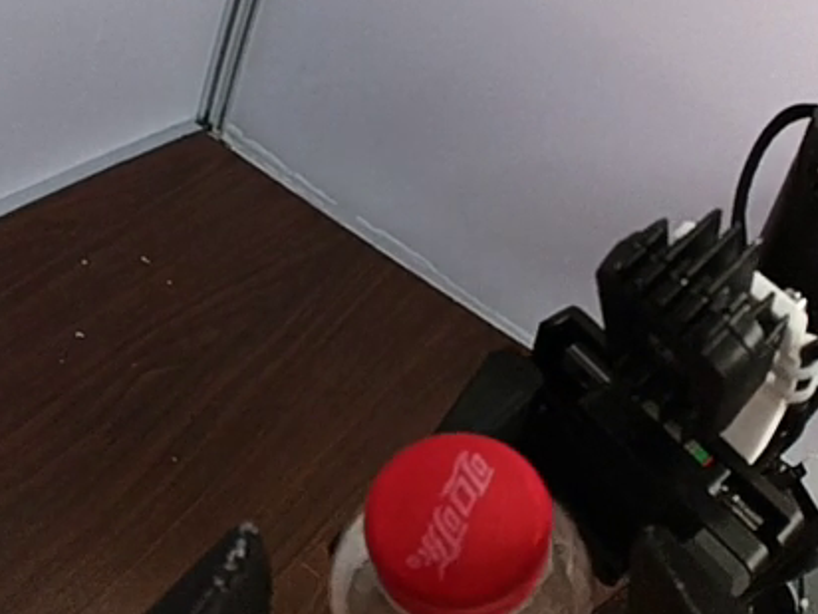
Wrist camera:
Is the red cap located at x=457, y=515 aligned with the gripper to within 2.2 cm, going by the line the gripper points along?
yes
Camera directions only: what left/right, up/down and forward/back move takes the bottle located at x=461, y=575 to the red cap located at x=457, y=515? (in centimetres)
left: 0.1 cm, up: 0.7 cm, forward: 0.5 cm
